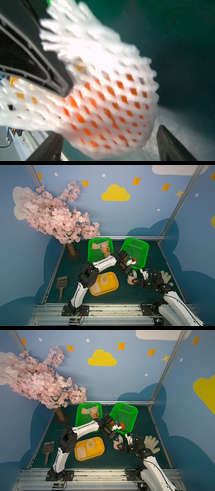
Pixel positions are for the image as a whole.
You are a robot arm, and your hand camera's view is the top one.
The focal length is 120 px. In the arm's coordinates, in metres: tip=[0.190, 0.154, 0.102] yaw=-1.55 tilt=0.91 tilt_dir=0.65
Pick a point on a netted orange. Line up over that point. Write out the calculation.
Netted orange: pixel (102, 110)
Spot straight below the gripper: (107, 135)
Offset right in the image ~ 0.003 m
Offset up in the image ~ 0.018 m
Image right, in the arm's axes = (cos(yaw), sin(yaw)) = (cos(-1.55), sin(-1.55)) = (0.021, -1.000)
Image up, in the arm's axes = (-sin(yaw), cos(yaw)) = (1.000, 0.021)
Move = offset right * image right + offset up * image up = 0.003 * (0.021, -1.000) + 0.018 * (1.000, 0.021) = (0.018, -0.003) m
Goal = tip + move = (0.190, 0.154) + (0.018, -0.003) = (0.208, 0.151) m
Distance to move = sqrt(0.018**2 + (-0.003)**2) = 0.018 m
Lined up to begin with (within 0.02 m)? 0.018 < 0.02, so yes
